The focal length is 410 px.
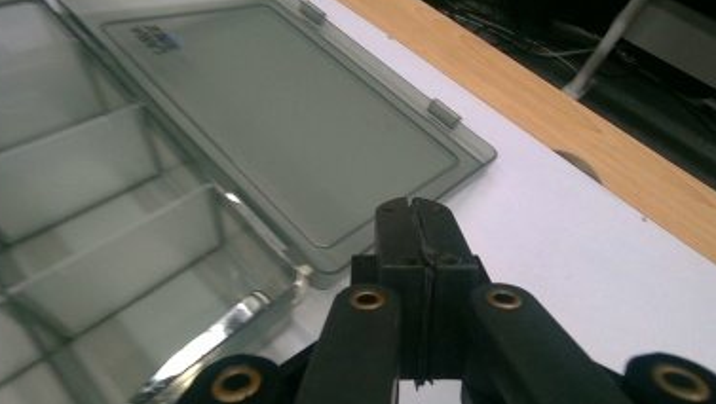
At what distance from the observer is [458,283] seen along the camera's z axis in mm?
78

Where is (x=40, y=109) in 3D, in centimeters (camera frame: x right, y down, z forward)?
(-13.9, -4.1, 18.6)

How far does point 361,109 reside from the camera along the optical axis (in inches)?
9.53

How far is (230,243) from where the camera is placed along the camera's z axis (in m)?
0.175

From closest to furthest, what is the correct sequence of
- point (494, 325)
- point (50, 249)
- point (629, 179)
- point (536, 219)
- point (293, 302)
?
point (494, 325), point (293, 302), point (50, 249), point (536, 219), point (629, 179)

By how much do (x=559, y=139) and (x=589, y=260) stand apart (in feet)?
0.381

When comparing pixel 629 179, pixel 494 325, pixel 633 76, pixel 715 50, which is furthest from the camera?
pixel 633 76

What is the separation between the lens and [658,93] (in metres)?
1.581

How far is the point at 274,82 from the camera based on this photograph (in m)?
0.242

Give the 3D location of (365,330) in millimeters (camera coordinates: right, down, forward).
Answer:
(1, 20, 63)

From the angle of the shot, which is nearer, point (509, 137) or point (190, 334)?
point (190, 334)

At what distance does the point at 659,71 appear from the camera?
157.4 centimetres

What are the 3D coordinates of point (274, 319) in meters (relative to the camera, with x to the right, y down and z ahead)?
(-0.026, 0.037, 0.131)

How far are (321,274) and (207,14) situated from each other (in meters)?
0.198

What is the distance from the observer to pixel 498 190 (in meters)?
0.226

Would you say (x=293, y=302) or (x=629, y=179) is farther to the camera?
(x=629, y=179)

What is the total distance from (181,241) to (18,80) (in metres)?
0.099

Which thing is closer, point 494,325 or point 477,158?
point 494,325

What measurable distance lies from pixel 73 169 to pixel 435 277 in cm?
15.1

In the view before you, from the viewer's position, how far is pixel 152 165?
18.7 cm

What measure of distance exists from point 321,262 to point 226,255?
4.0 cm

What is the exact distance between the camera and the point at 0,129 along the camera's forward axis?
180 mm
